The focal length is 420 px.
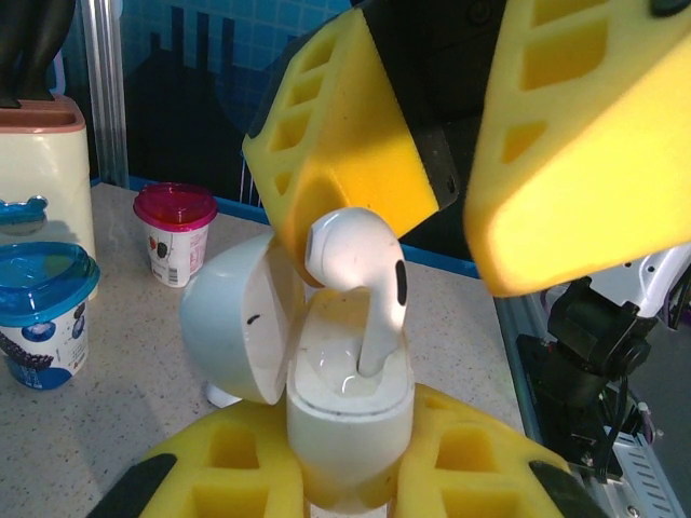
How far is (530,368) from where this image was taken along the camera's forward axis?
517mm

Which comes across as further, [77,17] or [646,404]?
[77,17]

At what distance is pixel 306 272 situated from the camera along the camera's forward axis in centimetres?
7.5

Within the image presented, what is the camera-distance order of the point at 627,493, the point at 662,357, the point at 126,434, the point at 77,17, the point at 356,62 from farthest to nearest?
1. the point at 77,17
2. the point at 662,357
3. the point at 627,493
4. the point at 126,434
5. the point at 356,62

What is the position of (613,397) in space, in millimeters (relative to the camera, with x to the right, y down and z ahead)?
(325, 169, 503)

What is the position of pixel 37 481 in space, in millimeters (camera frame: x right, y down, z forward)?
(-227, 165, 307)

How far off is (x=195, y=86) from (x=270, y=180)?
73.1 centimetres

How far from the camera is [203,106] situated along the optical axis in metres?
0.729

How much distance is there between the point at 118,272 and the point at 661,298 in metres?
0.604

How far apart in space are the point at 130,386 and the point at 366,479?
1.310 ft

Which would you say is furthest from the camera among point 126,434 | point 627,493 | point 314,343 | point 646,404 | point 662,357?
point 662,357

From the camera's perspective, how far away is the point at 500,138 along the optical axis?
2.13 inches

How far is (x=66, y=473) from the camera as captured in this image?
0.316 meters

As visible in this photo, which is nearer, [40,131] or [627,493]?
[40,131]

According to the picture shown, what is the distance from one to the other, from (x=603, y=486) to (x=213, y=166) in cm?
73.4

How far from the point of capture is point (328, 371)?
6.5cm

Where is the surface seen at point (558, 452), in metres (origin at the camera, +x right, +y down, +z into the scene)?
(0.211, 0.192, 0.412)

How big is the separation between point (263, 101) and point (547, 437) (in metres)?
0.453

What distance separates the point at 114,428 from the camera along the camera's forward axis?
0.353 metres

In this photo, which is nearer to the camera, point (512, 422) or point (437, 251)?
point (512, 422)

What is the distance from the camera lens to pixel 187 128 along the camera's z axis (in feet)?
2.472

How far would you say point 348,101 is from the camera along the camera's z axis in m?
0.090

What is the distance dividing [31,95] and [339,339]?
506mm
